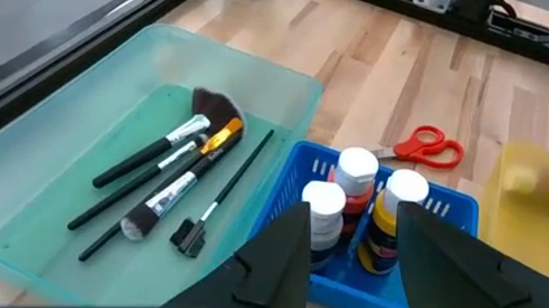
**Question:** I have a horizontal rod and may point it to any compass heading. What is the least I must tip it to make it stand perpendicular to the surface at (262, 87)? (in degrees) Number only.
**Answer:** 4

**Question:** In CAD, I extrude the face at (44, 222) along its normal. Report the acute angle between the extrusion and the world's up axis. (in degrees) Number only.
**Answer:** 2

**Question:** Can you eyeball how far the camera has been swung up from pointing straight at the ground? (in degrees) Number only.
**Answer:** 41

